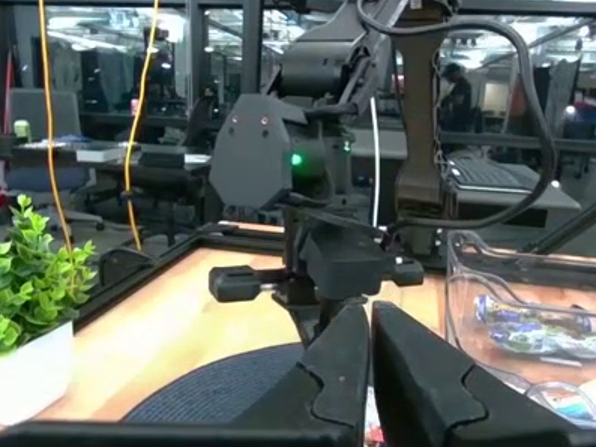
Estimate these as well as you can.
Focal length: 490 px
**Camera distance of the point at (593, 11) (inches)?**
120.2 inches

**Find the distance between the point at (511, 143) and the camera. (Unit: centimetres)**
335.5 centimetres

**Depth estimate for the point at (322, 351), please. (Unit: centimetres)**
7.8 centimetres

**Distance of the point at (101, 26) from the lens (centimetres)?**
352.6 centimetres

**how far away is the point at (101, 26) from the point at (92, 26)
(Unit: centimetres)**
6.8 centimetres

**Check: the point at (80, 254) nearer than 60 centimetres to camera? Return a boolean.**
true

